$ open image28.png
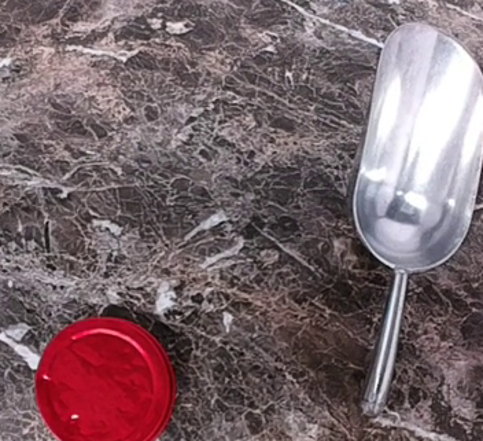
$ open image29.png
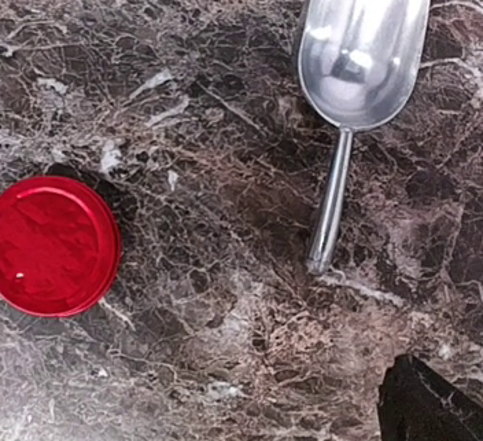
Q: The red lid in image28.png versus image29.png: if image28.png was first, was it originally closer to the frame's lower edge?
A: yes
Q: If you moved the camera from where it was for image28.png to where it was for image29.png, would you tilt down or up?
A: down
